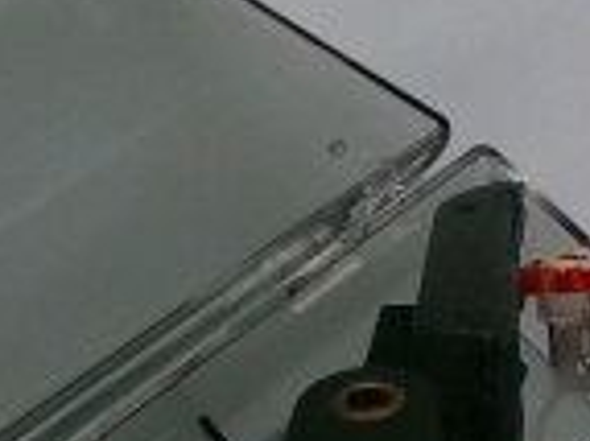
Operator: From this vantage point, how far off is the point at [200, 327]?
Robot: Approximately 145 millimeters.
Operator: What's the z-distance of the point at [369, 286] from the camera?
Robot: The depth is 169 millimeters.
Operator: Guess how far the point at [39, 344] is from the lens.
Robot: Approximately 192 millimeters.
